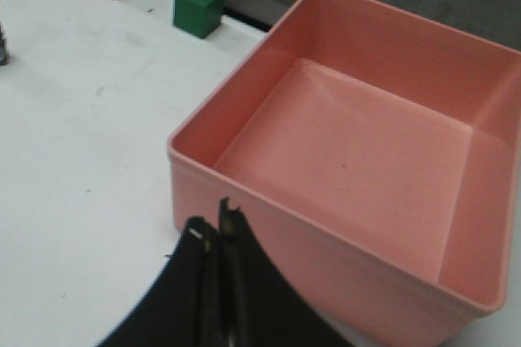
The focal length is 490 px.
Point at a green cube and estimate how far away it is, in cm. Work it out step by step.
Location: (198, 8)
Edge pixels: (175, 3), (221, 14)
Size in the image = sqrt((221 - 175)^2 + (14 - 3)^2) = 47 px
True size: about 6.2 cm
Depth = focal length * true size / size in the image = 490 * 6.2 / 47 = 64.6 cm
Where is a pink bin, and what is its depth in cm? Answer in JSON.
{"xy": [363, 135], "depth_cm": 52.7}
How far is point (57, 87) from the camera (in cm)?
53.6
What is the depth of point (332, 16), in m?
0.565
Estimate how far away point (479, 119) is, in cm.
53.8
